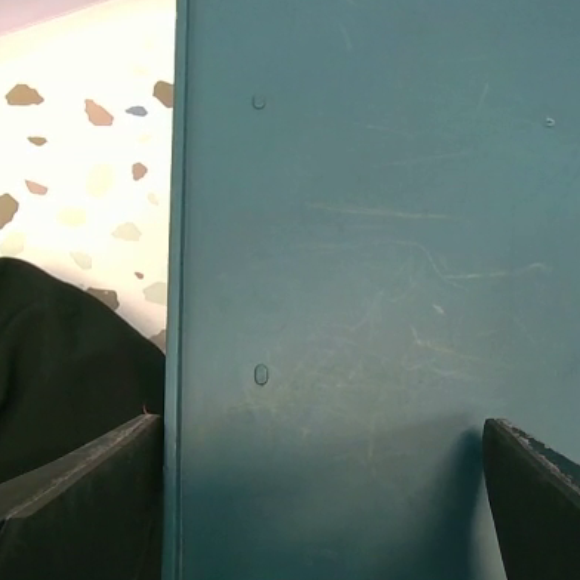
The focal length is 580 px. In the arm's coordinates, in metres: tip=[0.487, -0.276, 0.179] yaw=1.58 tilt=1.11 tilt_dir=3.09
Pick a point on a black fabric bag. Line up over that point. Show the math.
Black fabric bag: pixel (18, 392)
Going straight down, the gripper lands at: (323, 429)
Error right in the image ≈ -0.124 m
Error up in the image ≈ 0.026 m
Image right, in the arm's axes = (cos(yaw), sin(yaw)) = (cos(1.58), sin(1.58)) = (-0.009, 1.000)
Image up, in the arm's axes = (-sin(yaw), cos(yaw)) = (-1.000, -0.009)
Move = error right * image right + error up * image up = -0.124 * (-0.009, 1.000) + 0.026 * (-1.000, -0.009) = (-0.025, -0.124) m
New position = tip + move = (0.487, -0.276) + (-0.025, -0.124) = (0.462, -0.400) m
Distance to move = sqrt((-0.025)^2 + (-0.124)^2) = 0.126 m
Lined up already (within 0.02 m)? 0.126 >= 0.02, so no
